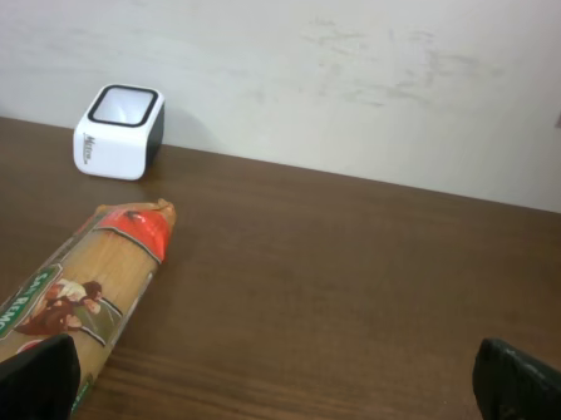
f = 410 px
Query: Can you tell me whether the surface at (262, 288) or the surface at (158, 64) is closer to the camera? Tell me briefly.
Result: The surface at (262, 288), it seems.
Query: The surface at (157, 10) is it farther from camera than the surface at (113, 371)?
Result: Yes.
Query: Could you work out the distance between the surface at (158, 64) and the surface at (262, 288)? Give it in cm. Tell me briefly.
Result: approx 38.4cm
